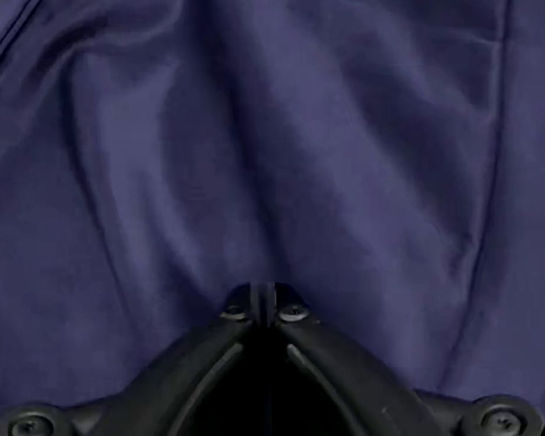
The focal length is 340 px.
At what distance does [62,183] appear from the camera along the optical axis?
13.2cm

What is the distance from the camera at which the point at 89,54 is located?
136mm

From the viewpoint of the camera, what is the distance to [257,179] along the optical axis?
122 millimetres

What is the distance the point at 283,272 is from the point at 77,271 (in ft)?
0.28

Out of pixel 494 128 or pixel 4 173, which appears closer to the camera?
pixel 494 128

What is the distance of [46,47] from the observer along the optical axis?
0.14 meters

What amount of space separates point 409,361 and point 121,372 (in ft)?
0.34

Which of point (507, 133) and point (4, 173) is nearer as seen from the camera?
point (507, 133)

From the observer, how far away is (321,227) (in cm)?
11.5

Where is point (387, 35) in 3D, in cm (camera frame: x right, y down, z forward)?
(5.0, -7.4, 12.1)

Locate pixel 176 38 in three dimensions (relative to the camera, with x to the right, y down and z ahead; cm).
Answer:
(-4.5, -8.1, 13.5)

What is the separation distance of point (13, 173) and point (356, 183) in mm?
160

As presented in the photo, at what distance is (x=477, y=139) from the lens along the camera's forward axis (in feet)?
0.37

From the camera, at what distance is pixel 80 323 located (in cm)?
12.2

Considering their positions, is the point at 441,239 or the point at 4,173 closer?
the point at 441,239

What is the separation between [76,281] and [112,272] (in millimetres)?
18

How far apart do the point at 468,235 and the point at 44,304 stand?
171 mm

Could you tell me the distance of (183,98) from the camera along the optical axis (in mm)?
131

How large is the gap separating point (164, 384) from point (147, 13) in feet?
0.52

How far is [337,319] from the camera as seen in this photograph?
11.0 cm

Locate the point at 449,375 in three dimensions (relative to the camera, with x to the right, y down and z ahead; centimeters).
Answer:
(6.1, 5.9, 10.3)
